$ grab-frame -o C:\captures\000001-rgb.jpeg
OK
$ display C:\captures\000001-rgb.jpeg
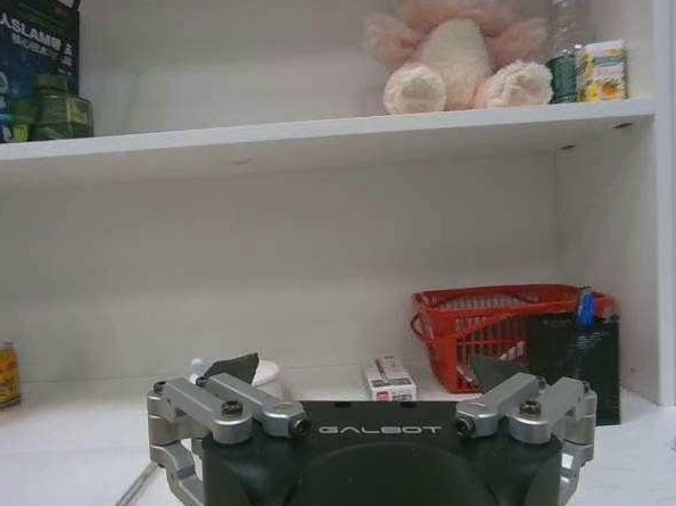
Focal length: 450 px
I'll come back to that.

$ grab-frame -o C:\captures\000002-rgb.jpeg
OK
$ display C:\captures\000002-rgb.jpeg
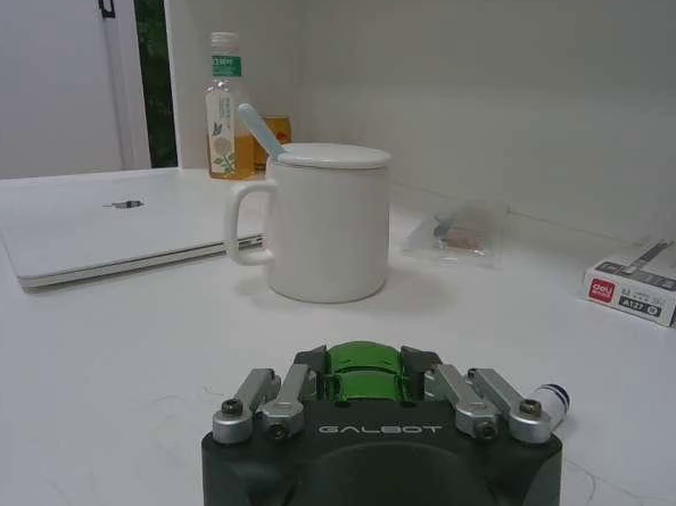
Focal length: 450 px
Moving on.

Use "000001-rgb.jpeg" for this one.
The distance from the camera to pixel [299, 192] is 28.8 inches.
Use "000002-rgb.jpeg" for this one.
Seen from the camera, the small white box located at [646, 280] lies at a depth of 11.8 inches.
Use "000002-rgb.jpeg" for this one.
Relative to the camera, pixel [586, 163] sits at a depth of 18.6 inches.
